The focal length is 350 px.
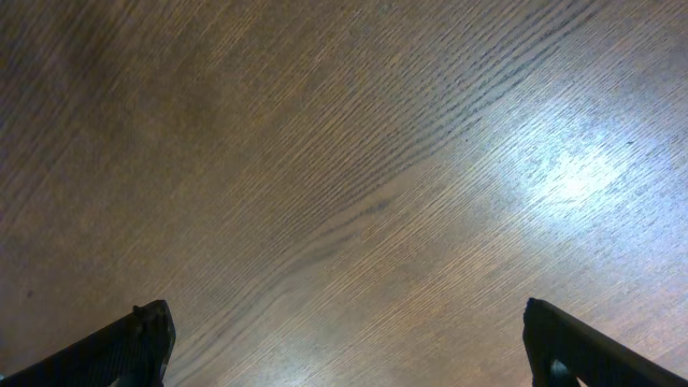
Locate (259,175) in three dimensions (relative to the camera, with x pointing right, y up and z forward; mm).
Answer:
(-52, 11, 225)

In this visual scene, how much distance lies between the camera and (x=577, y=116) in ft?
0.70

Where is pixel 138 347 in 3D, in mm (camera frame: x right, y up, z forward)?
(-48, -37, 82)

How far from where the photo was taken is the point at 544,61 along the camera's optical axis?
201 millimetres

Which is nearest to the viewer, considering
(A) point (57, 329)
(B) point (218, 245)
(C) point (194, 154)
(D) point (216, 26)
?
(D) point (216, 26)

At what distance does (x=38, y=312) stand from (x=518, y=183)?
0.36 meters

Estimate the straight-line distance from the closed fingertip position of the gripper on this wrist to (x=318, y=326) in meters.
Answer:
0.19

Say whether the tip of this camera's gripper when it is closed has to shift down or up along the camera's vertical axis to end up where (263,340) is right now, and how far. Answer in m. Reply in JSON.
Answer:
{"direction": "down", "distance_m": 0.084}

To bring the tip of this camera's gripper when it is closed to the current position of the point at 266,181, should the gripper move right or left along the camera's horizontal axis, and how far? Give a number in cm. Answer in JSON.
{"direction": "left", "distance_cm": 4.8}

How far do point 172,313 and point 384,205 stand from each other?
0.18 metres

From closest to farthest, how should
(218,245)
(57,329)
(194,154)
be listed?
(194,154) < (218,245) < (57,329)

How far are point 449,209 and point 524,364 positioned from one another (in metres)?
0.17

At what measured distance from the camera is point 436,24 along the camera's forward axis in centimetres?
19.2

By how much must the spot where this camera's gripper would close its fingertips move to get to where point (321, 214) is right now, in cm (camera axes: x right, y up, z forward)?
(-1.3, 2.0, 14.1)

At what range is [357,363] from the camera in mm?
290

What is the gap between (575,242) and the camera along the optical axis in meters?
0.25

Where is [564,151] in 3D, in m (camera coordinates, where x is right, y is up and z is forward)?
(0.143, 0.026, 0.221)

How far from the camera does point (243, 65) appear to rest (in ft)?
0.65

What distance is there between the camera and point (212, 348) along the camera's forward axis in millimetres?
281

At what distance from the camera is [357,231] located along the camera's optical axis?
24.1 centimetres

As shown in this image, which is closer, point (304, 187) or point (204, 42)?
point (204, 42)

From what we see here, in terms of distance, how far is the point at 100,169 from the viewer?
0.726ft

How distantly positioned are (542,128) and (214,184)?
0.21m

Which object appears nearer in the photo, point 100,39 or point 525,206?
point 100,39

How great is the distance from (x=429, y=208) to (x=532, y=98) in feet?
0.30

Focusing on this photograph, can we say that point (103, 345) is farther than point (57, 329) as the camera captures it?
No

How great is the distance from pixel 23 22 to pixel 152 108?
0.08 m
